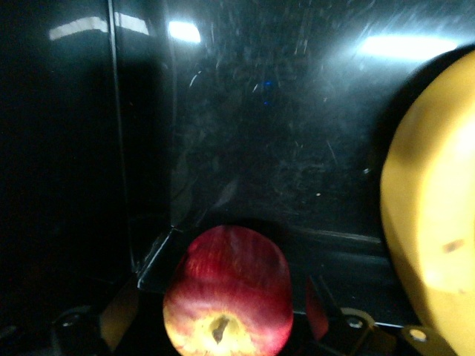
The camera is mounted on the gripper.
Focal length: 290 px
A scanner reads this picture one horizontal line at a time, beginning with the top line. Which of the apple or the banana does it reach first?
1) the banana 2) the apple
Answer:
1
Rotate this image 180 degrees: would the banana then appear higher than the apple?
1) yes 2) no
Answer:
2
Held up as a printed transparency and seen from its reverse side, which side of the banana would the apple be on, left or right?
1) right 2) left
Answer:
1
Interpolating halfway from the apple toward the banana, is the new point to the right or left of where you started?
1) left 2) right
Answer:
2
